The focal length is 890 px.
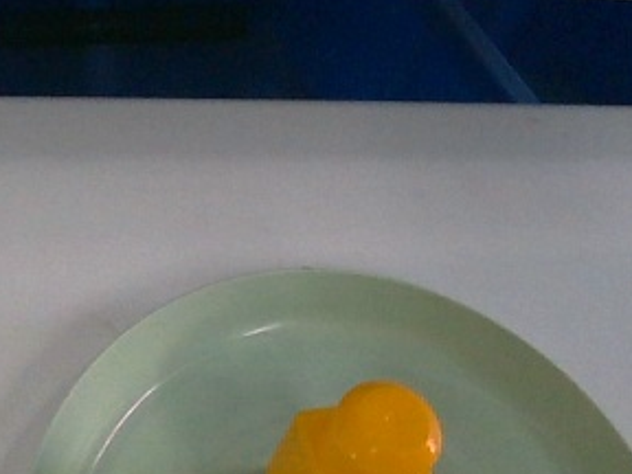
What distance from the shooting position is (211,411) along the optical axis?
25.6cm

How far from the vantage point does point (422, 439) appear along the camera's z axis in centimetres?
21.0

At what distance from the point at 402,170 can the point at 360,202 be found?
0.029m

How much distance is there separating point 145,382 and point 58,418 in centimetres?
3.2

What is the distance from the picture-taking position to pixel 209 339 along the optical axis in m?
0.270

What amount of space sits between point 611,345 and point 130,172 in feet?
0.607

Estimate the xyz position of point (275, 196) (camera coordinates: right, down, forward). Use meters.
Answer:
(-0.015, -0.015, 0.335)

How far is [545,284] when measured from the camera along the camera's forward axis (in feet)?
1.118

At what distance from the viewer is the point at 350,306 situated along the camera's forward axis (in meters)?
0.288

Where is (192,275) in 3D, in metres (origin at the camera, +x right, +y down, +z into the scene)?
(-0.042, 0.013, 0.297)

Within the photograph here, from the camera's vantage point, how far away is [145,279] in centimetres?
29.0

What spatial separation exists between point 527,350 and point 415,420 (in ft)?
0.300

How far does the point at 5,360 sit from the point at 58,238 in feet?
0.173

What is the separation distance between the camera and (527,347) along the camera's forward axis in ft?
0.960

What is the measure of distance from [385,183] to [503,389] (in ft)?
0.341

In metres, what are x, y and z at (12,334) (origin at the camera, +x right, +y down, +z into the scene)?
(-0.093, 0.030, 0.263)

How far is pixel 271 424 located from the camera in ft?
0.851

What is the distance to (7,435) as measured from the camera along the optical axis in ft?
0.786
